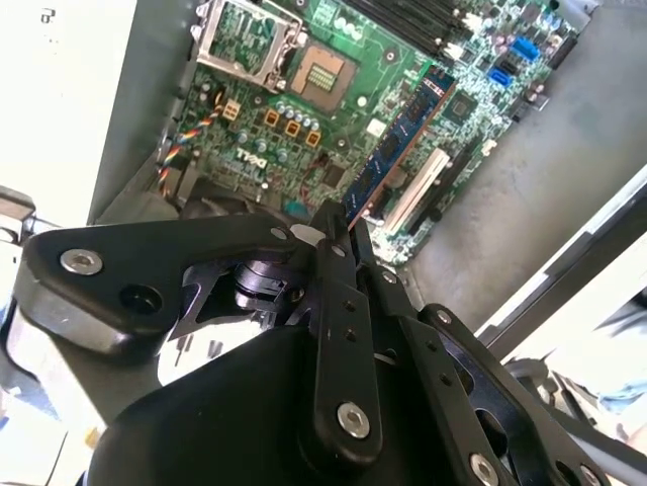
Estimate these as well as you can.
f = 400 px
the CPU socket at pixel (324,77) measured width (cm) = 4.1
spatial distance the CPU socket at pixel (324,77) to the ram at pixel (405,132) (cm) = 18.4
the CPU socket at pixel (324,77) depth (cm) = 30.4
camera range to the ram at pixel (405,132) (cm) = 14.4
